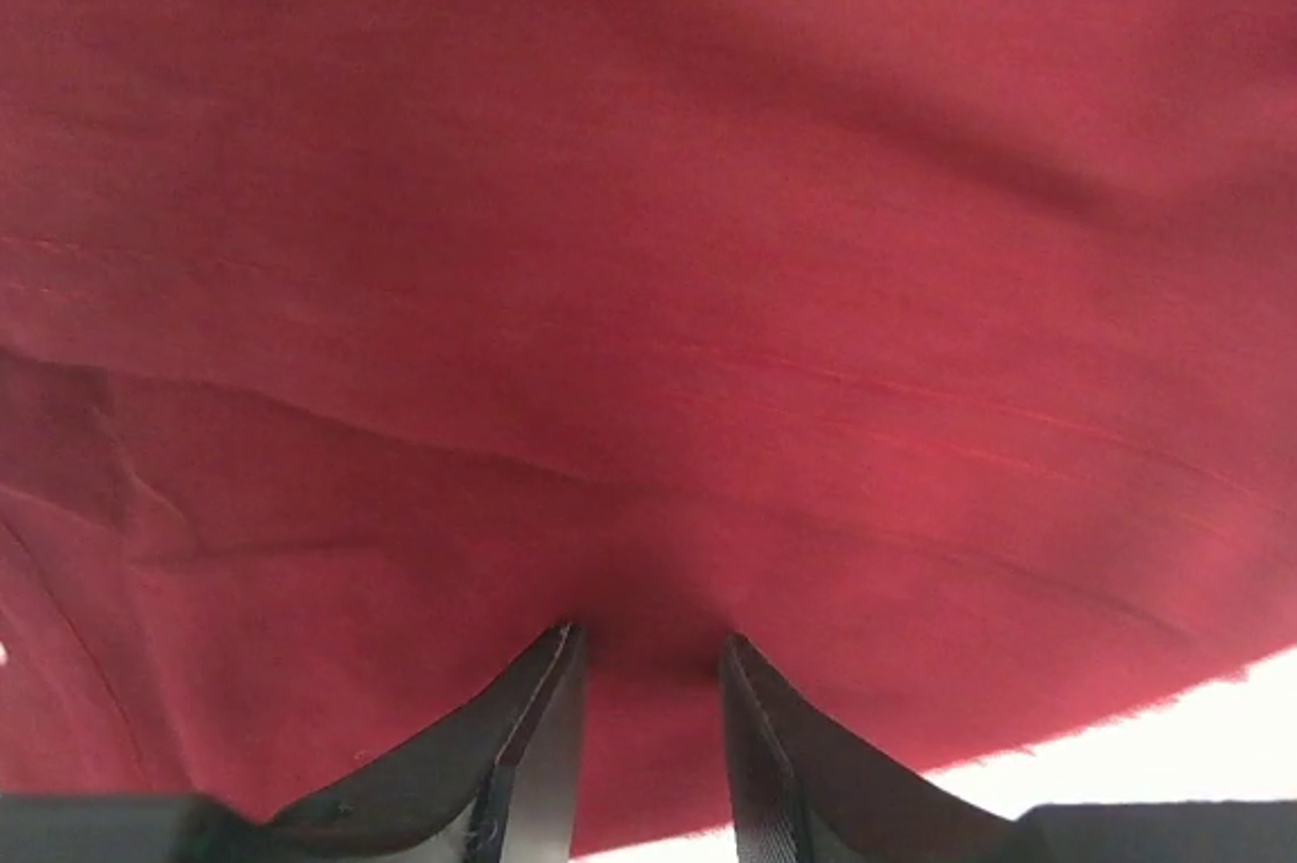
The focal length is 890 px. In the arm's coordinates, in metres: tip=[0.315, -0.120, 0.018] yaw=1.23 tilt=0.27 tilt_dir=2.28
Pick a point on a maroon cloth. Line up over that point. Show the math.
Maroon cloth: at (740, 330)
Going straight down, the gripper lands at: (645, 648)
Gap right in the image ≈ 0.014 m
Gap up in the image ≈ 0.055 m
Image right, in the arm's axes = (cos(yaw), sin(yaw)) = (cos(1.23), sin(1.23)) = (0.334, 0.942)
Image up, in the arm's axes = (-sin(yaw), cos(yaw)) = (-0.942, 0.334)
Move = gap right · image right + gap up · image up = 0.014 · (0.334, 0.942) + 0.055 · (-0.942, 0.334) = (-0.047, 0.032) m
Target = tip + move = (0.315, -0.120) + (-0.047, 0.032) = (0.268, -0.088) m
Distance to move = √((-0.047)² + 0.032²) = 0.057 m
Lined up before moving (within 0.02 m)? 0.057 ≥ 0.02, so no
